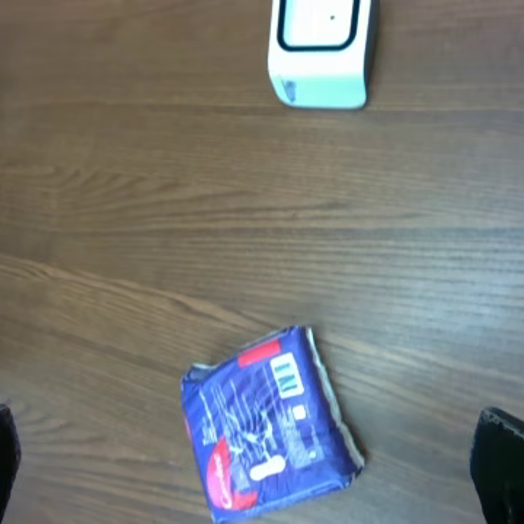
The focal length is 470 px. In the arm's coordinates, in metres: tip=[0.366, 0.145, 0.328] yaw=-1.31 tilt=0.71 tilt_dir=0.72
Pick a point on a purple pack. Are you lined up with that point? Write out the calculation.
Purple pack: at (277, 453)
Where the gripper would land, going straight down: (383, 371)
Error right in the image ≈ -0.078 m
Error up in the image ≈ -0.062 m
Image right, in the arm's axes = (cos(yaw), sin(yaw)) = (cos(-1.31), sin(-1.31)) = (0.258, -0.966)
Image up, in the arm's axes = (-sin(yaw), cos(yaw)) = (0.966, 0.258)
Move = error right × image right + error up × image up = -0.078 × (0.258, -0.966) + (-0.062) × (0.966, 0.258) = (-0.080, 0.059) m
Goal = tip + move = (0.366, 0.145) + (-0.080, 0.059) = (0.286, 0.204) m
Distance to move = √((-0.080)² + 0.059²) = 0.099 m
Lined up (within 0.02 m)? 0.099 ≥ 0.02, so no
